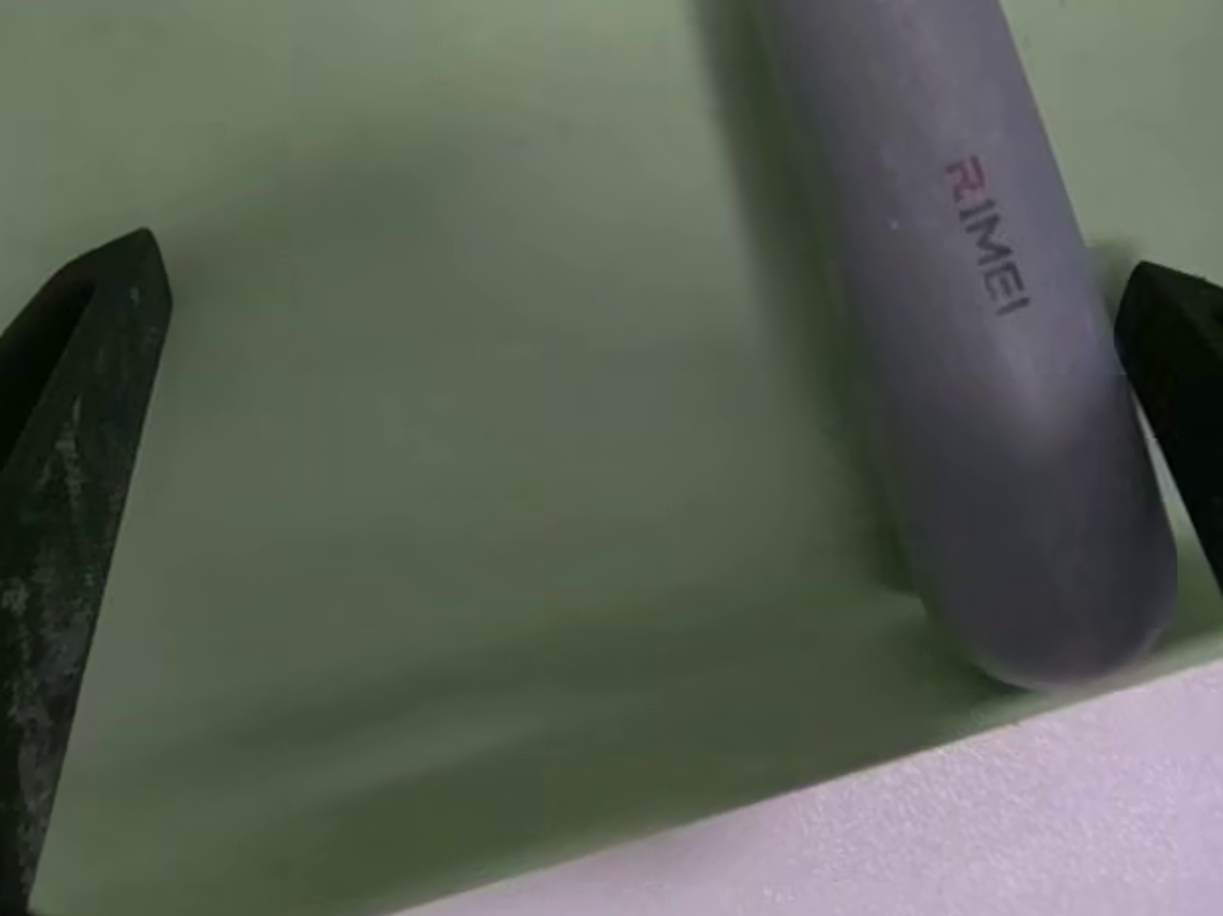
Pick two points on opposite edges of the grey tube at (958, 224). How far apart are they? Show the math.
Real span ~ 1.9 cm
Endpoints: (837, 259), (1068, 193)
Span in pixels = sqrt((1068 - 837)**2 + (259 - 193)**2) = 240 px
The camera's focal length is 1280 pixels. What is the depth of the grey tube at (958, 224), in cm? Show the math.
Distance from the camera = focal length * real span / span in pixels = 1280 * 1.9 / 240 = 10.1 cm
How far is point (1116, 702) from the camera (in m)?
0.137
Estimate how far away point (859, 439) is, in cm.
12.8
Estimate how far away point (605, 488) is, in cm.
12.8
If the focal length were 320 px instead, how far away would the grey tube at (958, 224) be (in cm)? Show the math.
Distance from the camera = focal length * real span / span in pixels = 320 * 1.9 / 240 = 2.5 cm
